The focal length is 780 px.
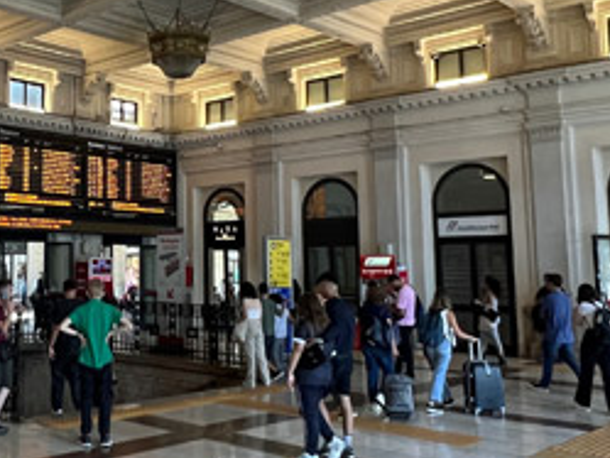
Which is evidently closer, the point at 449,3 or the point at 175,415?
the point at 175,415

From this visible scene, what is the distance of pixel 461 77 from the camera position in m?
14.7

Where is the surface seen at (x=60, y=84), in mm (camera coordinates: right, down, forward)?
(-5002, -2962, 15212)

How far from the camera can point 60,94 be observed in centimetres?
1521

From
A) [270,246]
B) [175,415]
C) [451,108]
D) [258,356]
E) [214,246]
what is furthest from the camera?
[214,246]

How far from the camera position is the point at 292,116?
52.9 feet

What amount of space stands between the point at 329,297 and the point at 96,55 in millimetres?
10619

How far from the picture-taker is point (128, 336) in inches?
541

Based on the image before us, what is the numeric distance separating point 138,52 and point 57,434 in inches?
380

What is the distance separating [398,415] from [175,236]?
21.5 feet

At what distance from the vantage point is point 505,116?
14.0m

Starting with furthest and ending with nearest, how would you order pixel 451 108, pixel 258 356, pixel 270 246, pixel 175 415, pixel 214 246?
pixel 214 246, pixel 451 108, pixel 270 246, pixel 258 356, pixel 175 415

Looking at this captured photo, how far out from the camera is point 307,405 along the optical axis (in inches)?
233

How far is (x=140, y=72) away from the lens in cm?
1658

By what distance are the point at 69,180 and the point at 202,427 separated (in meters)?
8.90

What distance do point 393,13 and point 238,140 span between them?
427 cm

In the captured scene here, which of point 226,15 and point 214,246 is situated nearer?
point 226,15

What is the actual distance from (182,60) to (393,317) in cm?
440

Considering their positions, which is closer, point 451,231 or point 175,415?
point 175,415

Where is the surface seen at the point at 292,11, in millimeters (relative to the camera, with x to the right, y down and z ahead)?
(-253, -3330, 12090)

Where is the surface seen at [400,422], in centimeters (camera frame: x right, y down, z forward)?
(80, 179, 777)

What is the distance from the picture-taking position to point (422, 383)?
1044cm

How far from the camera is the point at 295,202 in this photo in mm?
16420
